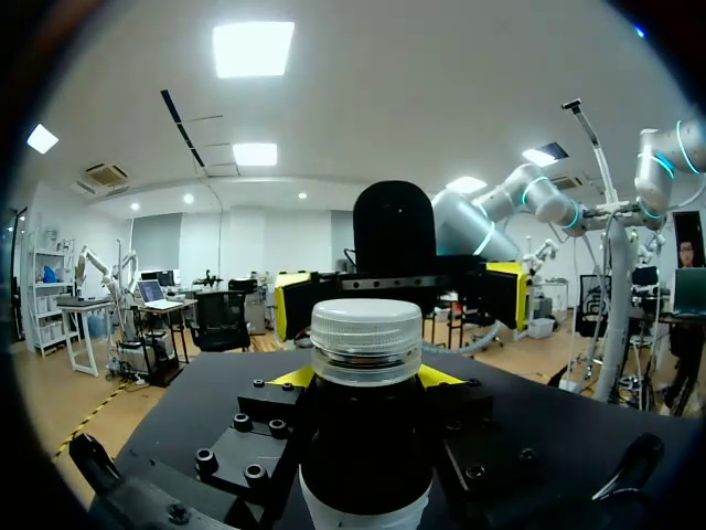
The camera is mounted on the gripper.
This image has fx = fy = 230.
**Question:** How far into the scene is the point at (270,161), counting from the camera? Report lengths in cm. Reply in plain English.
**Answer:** In camera coordinates, the point at (270,161) has a depth of 236 cm.

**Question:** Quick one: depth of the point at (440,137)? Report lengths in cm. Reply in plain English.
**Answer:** The camera is separated from the point at (440,137) by 210 cm.

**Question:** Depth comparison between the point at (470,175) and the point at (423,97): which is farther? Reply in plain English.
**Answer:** Comparing the point at (470,175) with the point at (423,97), the object at greater depth is the point at (470,175).

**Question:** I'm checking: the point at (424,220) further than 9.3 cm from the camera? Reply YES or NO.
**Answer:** YES

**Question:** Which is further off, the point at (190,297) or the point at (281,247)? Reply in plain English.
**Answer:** Of the point at (190,297) and the point at (281,247), the more remote from the camera is the point at (281,247).

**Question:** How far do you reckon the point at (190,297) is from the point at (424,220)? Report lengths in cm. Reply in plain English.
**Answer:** The Euclidean distance from the point at (190,297) to the point at (424,220) measures 333 cm.

